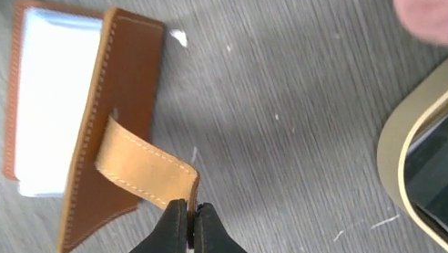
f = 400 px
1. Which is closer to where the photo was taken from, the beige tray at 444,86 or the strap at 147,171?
strap
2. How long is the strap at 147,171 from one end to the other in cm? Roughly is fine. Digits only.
4
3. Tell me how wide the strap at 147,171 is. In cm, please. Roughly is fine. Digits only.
2
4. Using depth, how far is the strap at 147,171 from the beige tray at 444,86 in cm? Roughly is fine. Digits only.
13
